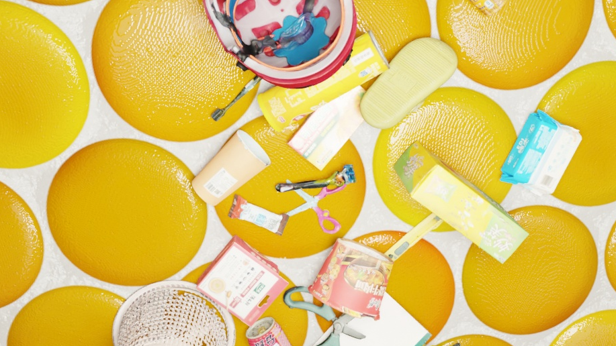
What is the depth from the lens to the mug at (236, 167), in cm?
104.4
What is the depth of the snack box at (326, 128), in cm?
105.9
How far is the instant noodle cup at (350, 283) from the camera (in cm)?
109.7
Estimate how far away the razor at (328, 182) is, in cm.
107.5
